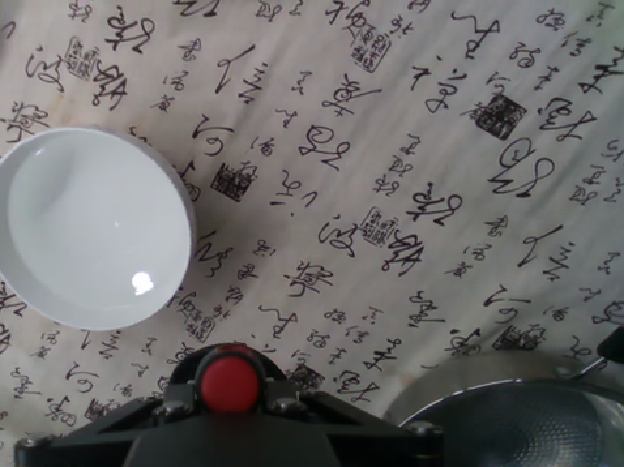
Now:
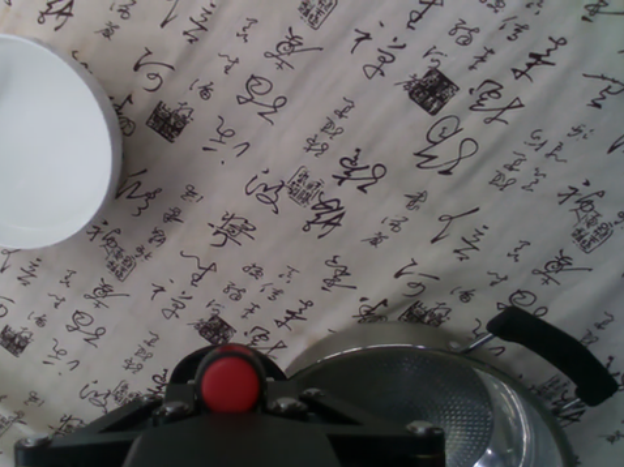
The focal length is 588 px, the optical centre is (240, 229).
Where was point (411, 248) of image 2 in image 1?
[498, 274]
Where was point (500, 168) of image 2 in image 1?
[579, 183]
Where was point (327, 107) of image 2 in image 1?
[392, 146]
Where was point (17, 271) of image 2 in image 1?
[98, 346]
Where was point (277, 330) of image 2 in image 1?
[367, 372]
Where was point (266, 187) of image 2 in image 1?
[340, 232]
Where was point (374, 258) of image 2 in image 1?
[459, 289]
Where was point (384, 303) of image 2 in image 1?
[477, 332]
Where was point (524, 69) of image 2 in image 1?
[591, 82]
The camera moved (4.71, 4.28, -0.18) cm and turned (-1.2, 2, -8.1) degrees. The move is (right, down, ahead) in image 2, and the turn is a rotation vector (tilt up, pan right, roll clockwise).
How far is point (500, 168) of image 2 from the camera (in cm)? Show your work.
In image 1: (579, 183)
Lens distortion: small
Without the rotation = (579, 183) rotated by (1.2, -2, 8.1) degrees = (556, 218)
Shift in x = 556 - 500 = 56 px
Pixels from centre = 556 - 240 = 316 px
Depth = (focal length * move right - pixels from centre * move ahead) / shift = (588 * 4.71 - 316 * (-0.18)) / 56 = (2769.48 - (-56.88)) / 56 = 2826.36 / 56 = 50.5 cm
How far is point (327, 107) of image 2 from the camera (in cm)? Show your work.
In image 1: (392, 146)
Lens distortion: small
Without the rotation = (392, 146) rotated by (1.2, -2, 8.1) degrees = (382, 155)
Shift in x = 382 - 327 = 55 px
Pixels from centre = 382 - 240 = 142 px
Depth = (focal length * move right - pixels from centre * move ahead) / shift = (588 * 4.71 - 142 * (-0.18)) / 55 = (2769.48 - (-25.56)) / 55 = 2795.04 / 55 = 50.8 cm
